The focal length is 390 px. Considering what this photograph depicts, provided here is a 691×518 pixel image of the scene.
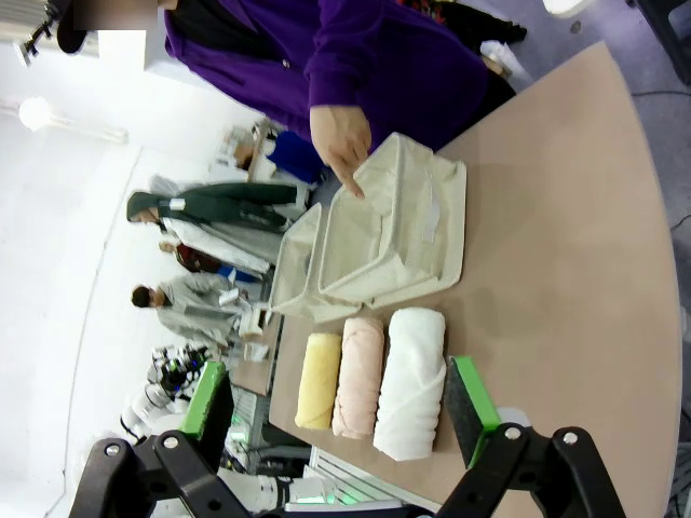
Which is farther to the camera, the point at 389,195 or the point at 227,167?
the point at 227,167

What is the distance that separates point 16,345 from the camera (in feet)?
12.602

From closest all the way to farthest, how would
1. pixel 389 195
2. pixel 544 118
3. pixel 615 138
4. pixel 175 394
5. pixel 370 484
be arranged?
pixel 615 138, pixel 544 118, pixel 389 195, pixel 370 484, pixel 175 394

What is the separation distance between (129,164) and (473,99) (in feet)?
18.600

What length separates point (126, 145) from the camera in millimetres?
5033

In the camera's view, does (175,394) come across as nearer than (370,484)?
No

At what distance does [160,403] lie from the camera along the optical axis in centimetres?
108.8

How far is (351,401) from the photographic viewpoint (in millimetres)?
639

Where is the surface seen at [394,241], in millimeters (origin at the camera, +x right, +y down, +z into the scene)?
(63, -35, 518)

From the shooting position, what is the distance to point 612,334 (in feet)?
1.059

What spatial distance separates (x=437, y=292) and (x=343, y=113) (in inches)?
12.08

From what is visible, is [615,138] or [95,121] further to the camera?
[95,121]

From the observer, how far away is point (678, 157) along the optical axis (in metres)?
0.936

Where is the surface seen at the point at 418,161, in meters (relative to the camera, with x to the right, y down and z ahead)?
(0.110, -0.165, 0.587)

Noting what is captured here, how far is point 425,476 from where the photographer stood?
50.1 centimetres

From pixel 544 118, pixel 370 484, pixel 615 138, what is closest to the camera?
pixel 615 138

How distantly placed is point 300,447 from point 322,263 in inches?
64.10

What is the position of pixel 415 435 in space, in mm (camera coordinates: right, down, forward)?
(90, 223, 483)

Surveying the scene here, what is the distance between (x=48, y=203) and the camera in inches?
172.28

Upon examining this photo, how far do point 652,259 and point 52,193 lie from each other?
6.206 m

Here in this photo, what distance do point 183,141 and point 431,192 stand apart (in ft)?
16.667

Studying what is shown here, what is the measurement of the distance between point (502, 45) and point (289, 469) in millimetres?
2687

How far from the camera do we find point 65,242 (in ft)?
14.784
